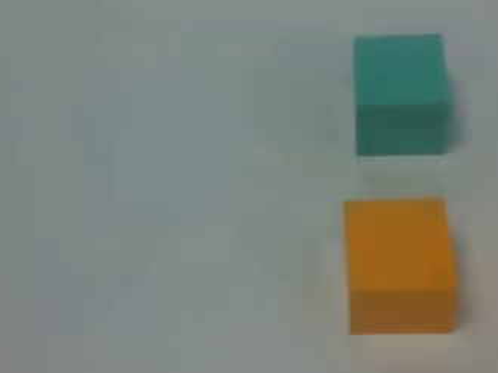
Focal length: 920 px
Query: If the teal cube located at (401, 70) slid a bit leftward in the camera's view, would the room between it and the gripper become smaller or larger?
Result: smaller
Query: When laying out callouts, which side of the orange cube located at (401, 267), left or right, is nearer the gripper?
Result: left
